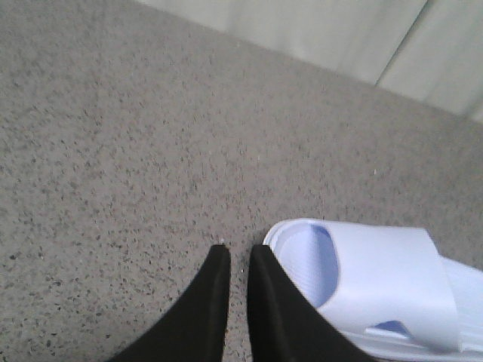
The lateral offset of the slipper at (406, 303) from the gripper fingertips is 10.6 cm right.
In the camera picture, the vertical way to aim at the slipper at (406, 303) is down.
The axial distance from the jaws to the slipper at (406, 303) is 9.4 cm.
